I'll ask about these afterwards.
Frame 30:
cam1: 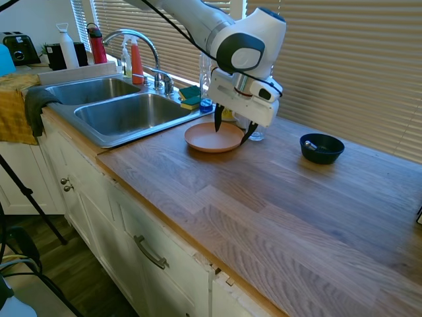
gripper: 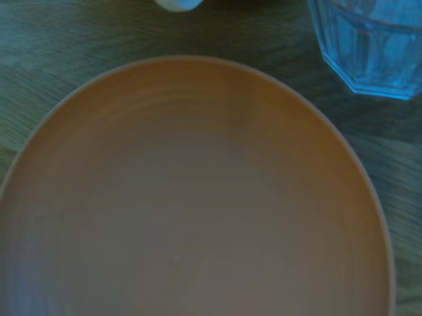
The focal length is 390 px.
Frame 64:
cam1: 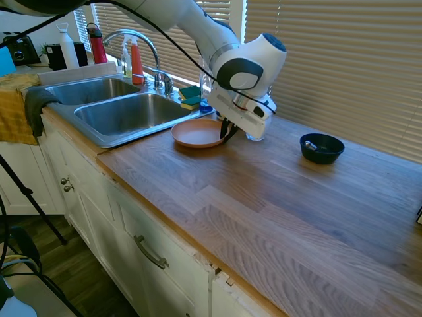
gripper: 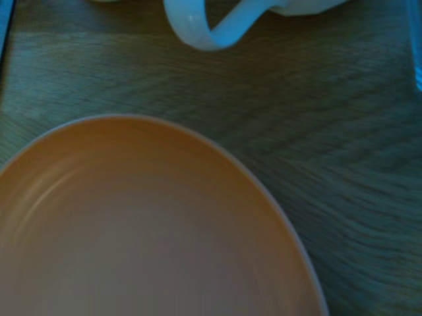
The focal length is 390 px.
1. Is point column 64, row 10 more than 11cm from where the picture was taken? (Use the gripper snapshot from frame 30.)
yes
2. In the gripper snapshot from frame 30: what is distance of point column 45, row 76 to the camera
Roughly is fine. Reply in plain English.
It's 25cm away.
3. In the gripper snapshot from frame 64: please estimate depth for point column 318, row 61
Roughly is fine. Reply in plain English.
16cm from the camera.
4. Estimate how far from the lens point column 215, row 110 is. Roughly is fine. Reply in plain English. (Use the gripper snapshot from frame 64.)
Close to 18cm.
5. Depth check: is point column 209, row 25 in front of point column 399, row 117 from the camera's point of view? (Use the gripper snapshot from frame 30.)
no
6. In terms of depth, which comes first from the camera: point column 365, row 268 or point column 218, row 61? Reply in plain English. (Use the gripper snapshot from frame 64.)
Point column 365, row 268, I think.
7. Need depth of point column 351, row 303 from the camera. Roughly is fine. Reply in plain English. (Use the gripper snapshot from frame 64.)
15cm.
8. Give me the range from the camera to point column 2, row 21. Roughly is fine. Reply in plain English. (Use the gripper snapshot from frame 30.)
26cm from the camera.
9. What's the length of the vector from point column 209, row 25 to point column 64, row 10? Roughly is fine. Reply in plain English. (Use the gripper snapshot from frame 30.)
It comes to 10cm.
